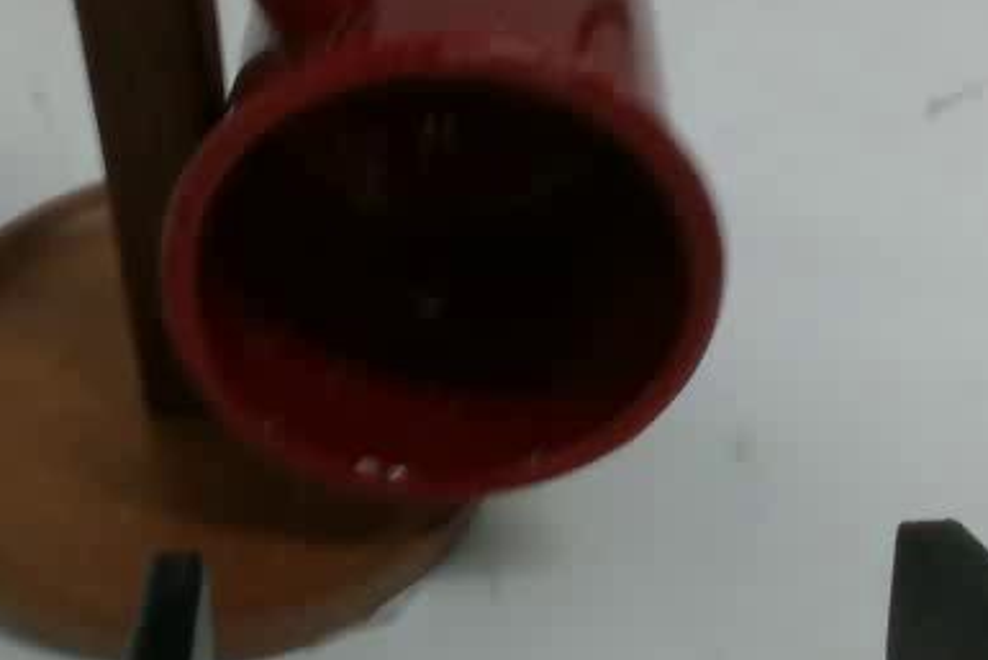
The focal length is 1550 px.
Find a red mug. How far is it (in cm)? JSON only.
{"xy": [447, 252], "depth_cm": 35.5}
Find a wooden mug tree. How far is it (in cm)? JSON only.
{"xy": [55, 453], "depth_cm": 34.5}
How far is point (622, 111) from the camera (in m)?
0.246
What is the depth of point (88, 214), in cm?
39.5
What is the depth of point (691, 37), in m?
0.473
